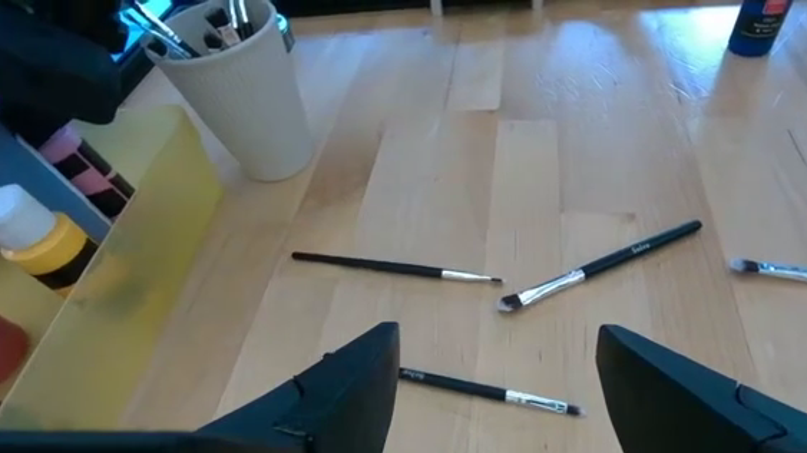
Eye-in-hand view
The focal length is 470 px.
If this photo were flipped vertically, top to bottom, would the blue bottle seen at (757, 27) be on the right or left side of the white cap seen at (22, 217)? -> right
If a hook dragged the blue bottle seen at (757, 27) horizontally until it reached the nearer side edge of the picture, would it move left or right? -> right
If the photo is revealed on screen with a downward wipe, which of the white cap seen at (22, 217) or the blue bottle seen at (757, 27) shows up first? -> the blue bottle
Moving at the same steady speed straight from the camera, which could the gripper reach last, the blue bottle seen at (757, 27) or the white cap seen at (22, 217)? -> the blue bottle
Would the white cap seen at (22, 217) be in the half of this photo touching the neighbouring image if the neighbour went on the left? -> yes
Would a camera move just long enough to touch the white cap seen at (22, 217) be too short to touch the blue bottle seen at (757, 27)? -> yes
